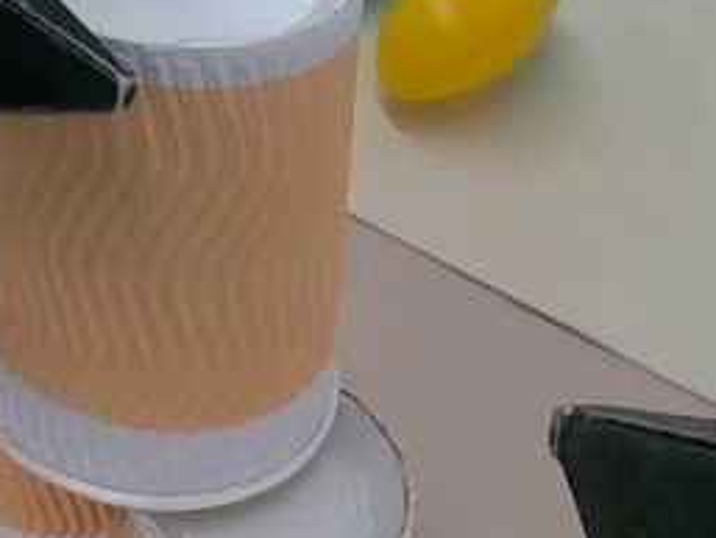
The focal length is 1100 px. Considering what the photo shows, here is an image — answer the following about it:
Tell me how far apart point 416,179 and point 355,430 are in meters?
0.218

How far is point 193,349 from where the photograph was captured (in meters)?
0.176

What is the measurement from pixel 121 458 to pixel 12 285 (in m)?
0.036

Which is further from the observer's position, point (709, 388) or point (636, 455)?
point (709, 388)

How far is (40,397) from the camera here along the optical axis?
0.190m

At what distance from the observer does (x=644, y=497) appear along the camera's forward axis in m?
0.093

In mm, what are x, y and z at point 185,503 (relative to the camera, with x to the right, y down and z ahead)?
(-30, 41, 192)

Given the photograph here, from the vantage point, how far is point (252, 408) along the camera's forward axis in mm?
191

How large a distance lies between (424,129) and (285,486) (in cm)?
26.6

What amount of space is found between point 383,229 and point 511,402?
0.083 metres

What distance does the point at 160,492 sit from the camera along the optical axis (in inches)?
7.52

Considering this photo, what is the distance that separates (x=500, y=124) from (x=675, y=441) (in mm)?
385

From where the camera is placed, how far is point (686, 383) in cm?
37.5

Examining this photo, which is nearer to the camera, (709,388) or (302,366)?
(302,366)

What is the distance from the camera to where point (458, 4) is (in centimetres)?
43.3

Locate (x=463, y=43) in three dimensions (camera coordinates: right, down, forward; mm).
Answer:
(37, -83, 433)

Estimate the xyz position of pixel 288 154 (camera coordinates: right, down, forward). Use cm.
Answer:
(-1.0, -1.6, 16.2)

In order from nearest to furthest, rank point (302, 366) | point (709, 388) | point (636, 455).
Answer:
1. point (636, 455)
2. point (302, 366)
3. point (709, 388)

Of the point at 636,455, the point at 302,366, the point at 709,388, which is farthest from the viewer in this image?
the point at 709,388

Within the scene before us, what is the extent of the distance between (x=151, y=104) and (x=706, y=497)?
0.300 ft

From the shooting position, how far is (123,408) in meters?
0.185

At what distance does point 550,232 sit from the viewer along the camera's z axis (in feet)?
1.378
